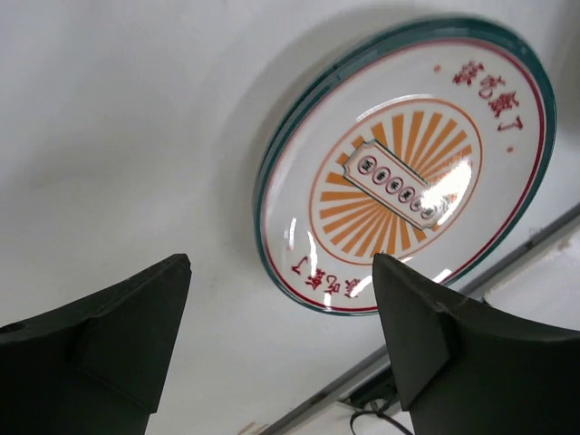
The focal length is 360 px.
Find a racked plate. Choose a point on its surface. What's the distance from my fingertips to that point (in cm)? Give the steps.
Where the fingertips would meet: at (278, 261), depth ≈ 14.9 cm
Racked plate: at (411, 154), depth ≈ 23.0 cm
Forward = object depth - fingertip depth = 23.0 - 14.9 = 8.1 cm
Right of the fingertips ≈ 8.3 cm
Down from the fingertips ≈ -6.0 cm
Total distance = sqrt(forward^2 + right^2 + down^2) = sqrt(8.1^2 + 8.3^2 + (-6.0)^2) = 13.1 cm
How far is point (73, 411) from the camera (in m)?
0.074
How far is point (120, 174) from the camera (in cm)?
19.2
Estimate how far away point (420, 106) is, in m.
0.211
